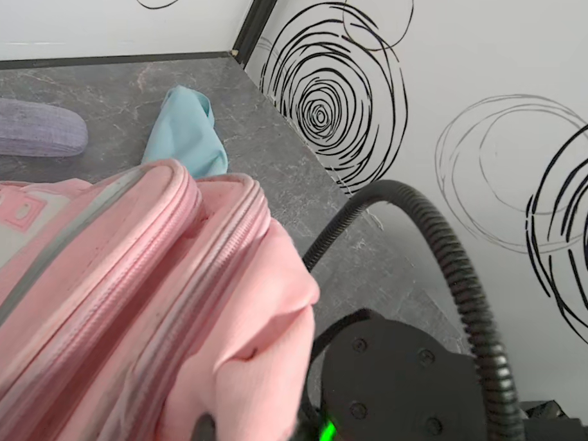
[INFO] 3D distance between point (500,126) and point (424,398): 51.2 cm.
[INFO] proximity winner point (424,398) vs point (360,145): Point (424,398).
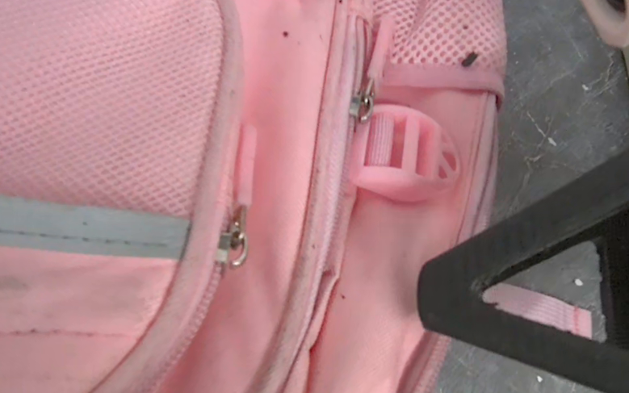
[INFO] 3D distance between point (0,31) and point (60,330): 8.4 cm.
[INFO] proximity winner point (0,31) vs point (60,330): Point (60,330).
